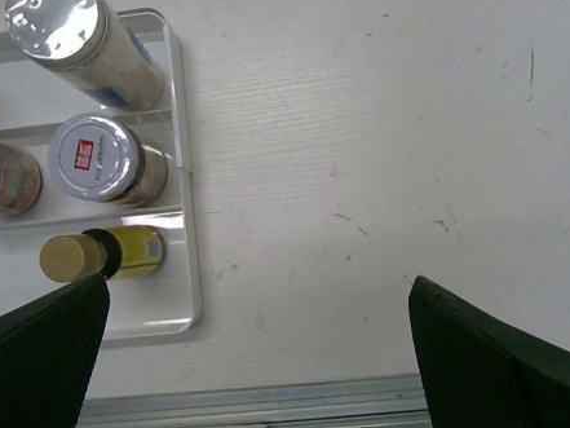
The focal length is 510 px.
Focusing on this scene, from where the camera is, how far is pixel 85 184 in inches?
13.82

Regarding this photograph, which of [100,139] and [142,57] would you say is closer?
[100,139]

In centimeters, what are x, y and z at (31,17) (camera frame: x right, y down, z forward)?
(-15.0, -11.6, 29.9)

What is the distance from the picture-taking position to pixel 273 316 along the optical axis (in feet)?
1.447

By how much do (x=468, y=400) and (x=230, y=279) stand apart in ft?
1.160

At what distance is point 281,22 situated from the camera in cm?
45.2

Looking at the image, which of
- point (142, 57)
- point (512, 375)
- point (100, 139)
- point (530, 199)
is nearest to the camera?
point (512, 375)

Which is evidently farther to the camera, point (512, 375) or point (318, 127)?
point (318, 127)

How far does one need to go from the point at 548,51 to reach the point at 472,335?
0.424m

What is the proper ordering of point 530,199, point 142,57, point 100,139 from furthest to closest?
1. point 530,199
2. point 142,57
3. point 100,139

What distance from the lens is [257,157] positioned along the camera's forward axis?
0.447 m

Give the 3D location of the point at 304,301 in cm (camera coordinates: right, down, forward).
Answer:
(1.7, 7.7, 44.0)

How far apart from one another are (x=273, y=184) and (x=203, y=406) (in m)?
0.206

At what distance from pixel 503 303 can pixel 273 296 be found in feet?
0.649

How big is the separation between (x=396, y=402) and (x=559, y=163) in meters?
0.251

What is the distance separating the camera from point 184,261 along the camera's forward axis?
443 millimetres

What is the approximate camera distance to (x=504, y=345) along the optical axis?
0.092 m

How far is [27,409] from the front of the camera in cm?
10.1

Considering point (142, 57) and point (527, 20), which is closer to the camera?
point (142, 57)

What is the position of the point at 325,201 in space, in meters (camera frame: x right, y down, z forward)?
(0.035, -0.011, 0.443)

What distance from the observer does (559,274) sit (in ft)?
1.417

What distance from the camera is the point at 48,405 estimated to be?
0.364 feet

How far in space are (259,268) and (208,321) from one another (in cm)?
6.5
